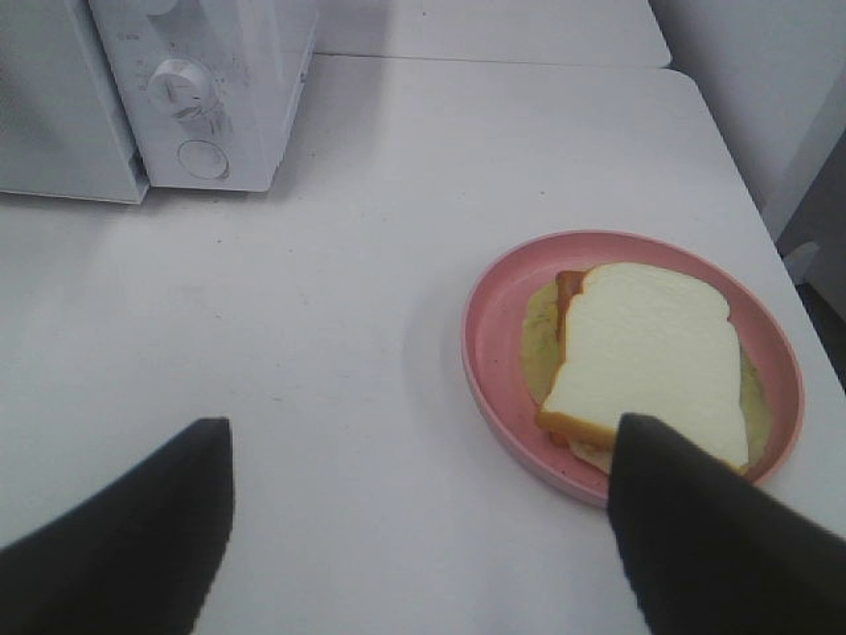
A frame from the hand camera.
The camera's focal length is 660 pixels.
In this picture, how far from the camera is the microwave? 45.9 centimetres
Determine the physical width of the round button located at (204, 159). 3.6 centimetres
